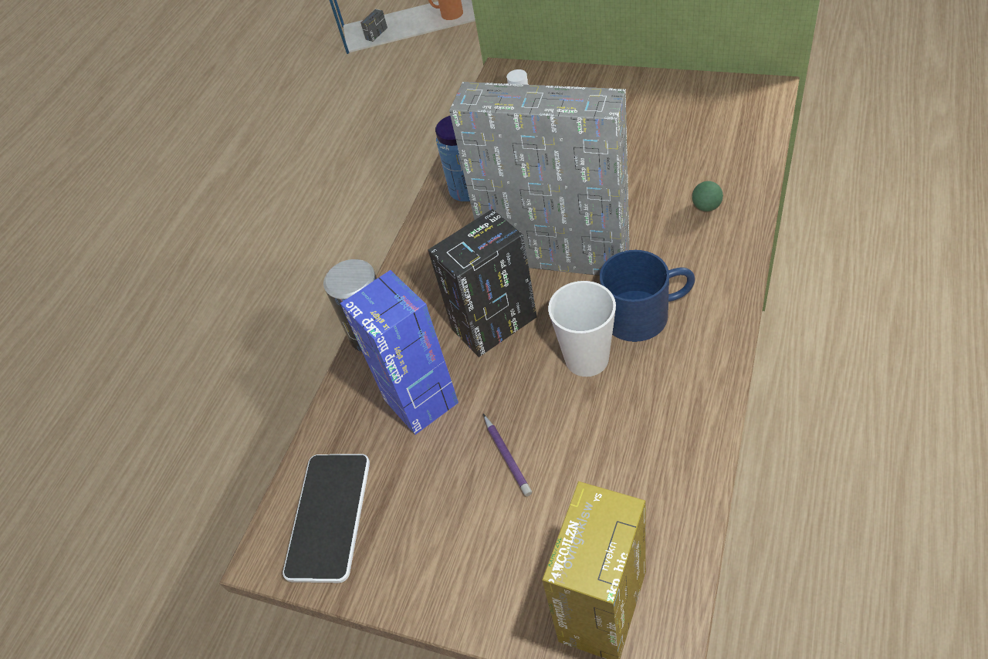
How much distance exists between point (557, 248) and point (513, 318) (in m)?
0.12

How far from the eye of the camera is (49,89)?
9.174 feet

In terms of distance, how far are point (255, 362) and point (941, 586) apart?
1.46 meters

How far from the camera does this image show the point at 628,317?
1.03 m

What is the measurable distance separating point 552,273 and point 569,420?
9.51 inches

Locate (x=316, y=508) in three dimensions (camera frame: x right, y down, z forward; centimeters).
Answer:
(-20.9, 21.0, 97.5)

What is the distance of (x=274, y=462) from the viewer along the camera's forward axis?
68.94 inches

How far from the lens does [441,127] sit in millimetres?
1189

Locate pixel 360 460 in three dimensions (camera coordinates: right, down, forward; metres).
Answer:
(-0.162, 0.159, 1.006)

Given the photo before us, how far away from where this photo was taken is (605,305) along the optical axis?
1.00 meters

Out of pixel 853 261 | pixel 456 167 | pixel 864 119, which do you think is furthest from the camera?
pixel 864 119

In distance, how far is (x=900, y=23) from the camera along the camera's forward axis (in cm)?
234.7

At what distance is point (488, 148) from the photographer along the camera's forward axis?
1008mm

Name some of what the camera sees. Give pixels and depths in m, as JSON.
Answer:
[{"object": "box", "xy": [485, 282], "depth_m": 0.997}]

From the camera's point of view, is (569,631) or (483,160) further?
(483,160)

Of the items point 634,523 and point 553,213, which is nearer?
point 634,523

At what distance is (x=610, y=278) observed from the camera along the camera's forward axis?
3.519 ft

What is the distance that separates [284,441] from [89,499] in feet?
1.40
